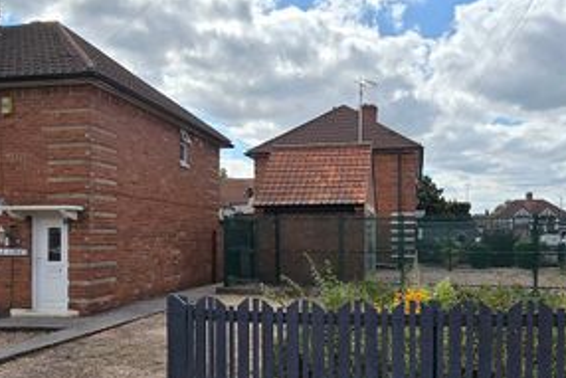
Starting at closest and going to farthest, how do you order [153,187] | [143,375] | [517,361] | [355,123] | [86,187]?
[517,361], [143,375], [86,187], [153,187], [355,123]

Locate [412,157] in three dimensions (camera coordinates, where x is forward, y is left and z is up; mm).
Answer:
(29783, -6869, 1596)

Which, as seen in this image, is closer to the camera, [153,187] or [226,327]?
[226,327]

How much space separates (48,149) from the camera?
44.5 feet

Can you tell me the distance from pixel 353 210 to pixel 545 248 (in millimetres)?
6047

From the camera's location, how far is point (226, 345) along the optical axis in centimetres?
554

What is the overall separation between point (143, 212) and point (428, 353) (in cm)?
1173

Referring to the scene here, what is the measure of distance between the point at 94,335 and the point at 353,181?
10.6m

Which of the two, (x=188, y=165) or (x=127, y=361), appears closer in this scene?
(x=127, y=361)

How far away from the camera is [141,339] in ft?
33.8

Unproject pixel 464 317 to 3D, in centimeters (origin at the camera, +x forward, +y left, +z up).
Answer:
(510, -168, -119)

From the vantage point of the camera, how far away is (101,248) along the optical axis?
537 inches

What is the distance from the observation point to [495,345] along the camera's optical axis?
5020 mm

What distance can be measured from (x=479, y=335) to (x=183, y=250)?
14.2 metres

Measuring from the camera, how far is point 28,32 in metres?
16.5

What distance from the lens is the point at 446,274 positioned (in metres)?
16.7

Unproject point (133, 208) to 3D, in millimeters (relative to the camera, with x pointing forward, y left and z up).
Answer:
(15029, 3851, -559)

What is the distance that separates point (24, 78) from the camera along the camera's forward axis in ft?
44.6

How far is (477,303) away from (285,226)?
474 inches

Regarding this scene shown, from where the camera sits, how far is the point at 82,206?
13206 mm

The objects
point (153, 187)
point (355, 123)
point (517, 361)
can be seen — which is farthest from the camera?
point (355, 123)

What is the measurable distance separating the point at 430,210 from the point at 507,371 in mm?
41235

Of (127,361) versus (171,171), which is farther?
(171,171)
